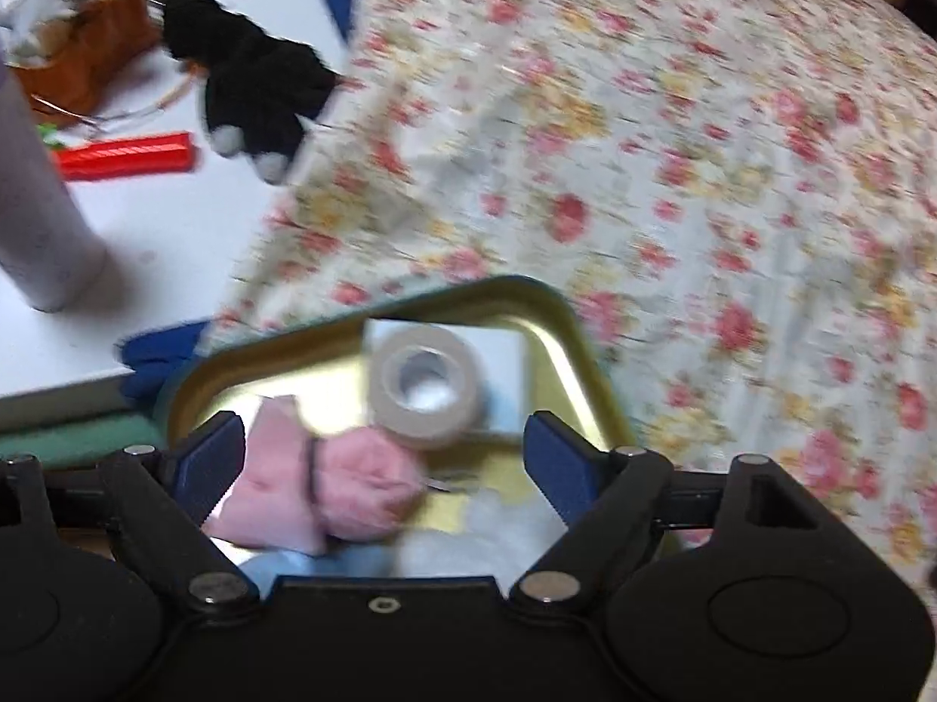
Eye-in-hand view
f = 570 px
### If the screen darkens row by row starting at the top, which of the matt tape roll or the black plush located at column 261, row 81 goes dark first?
the black plush

### Counting pixel columns from the left edge, does the black plush come after the middle column?
no

### Cutting the photo along a vertical line between the matt tape roll and the black plush, which half, left or right, would the matt tape roll end up in?
right

### With only the camera's flash as light, would the black plush receive more flash light than the matt tape roll?
no

### Suppose a depth-based mist overlay is applied to the picture. Which of the matt tape roll or the black plush would be hidden more by the mist?
the black plush

### A puck slides from the gold metal tin tray located at column 315, row 364 horizontally toward the right border of the image. Will it go over the image's central vertical line?
yes

